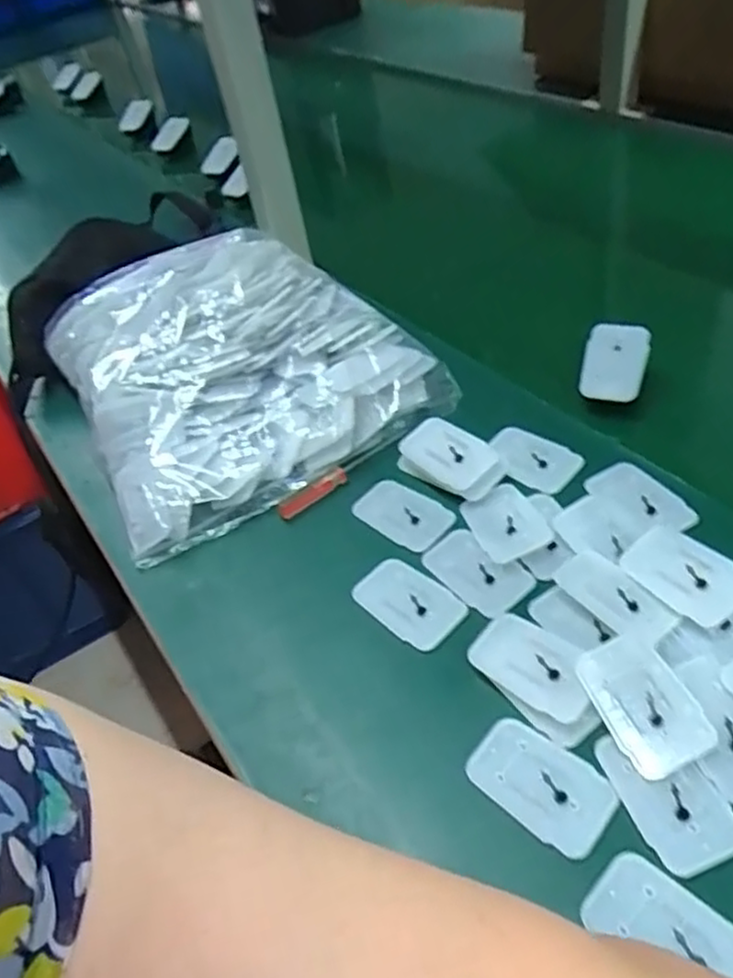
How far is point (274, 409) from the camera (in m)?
0.565
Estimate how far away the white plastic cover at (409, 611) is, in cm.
44.8
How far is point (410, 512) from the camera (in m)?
0.502
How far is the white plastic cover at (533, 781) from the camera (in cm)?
35.7
